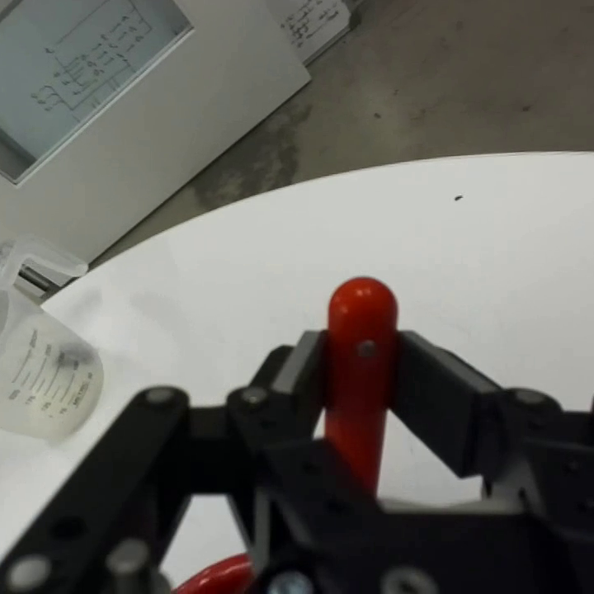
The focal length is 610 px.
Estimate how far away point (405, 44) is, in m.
1.477
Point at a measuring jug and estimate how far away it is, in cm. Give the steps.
Position in the image: (37, 371)
Edge pixels: (2, 429), (16, 242)
Size in the image = sqrt((16 - 2)^2 + (429 - 242)^2) = 188 px
True size ≈ 11.3 cm
Depth = focal length * true size / size in the image = 610 * 11.3 / 188 = 36.7 cm
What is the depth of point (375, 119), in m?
1.417
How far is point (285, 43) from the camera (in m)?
1.553
